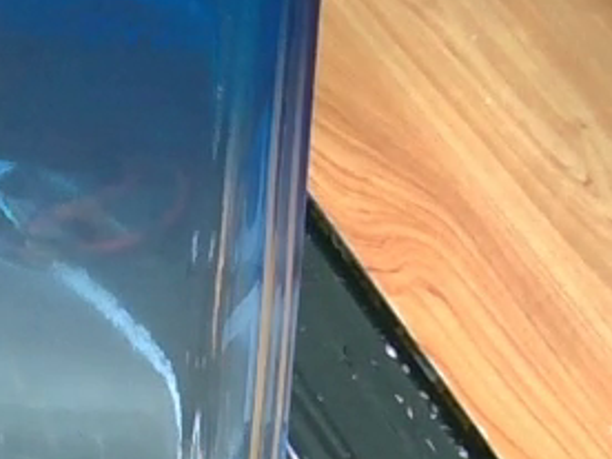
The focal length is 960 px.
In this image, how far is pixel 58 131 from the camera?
10.8cm

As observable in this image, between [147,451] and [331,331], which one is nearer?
[147,451]

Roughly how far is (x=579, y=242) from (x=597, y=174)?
0.87 inches

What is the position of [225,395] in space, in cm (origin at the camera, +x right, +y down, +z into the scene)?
(-0.9, 1.8, 10.5)

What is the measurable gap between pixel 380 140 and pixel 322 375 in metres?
0.095

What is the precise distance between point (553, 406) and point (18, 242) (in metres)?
0.270

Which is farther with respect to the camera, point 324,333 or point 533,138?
point 324,333

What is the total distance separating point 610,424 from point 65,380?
0.871 ft

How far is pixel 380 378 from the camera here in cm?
38.1

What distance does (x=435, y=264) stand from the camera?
1.204ft

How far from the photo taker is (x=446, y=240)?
0.365m

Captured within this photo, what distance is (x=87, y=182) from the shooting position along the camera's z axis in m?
0.107

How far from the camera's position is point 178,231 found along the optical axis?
0.356ft

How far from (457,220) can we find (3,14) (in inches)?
10.54

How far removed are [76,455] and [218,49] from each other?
0.050m

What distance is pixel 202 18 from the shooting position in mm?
116

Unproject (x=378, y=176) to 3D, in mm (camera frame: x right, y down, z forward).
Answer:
(25, -19, 380)

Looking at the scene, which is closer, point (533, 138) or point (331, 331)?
point (533, 138)

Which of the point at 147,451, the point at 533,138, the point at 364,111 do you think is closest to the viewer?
the point at 147,451

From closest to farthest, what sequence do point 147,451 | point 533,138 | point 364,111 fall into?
point 147,451, point 533,138, point 364,111

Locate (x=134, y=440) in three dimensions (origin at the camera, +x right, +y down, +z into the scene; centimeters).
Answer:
(-1.8, 2.3, 10.1)

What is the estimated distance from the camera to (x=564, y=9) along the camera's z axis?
1.122 ft

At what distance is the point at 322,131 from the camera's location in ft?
1.293
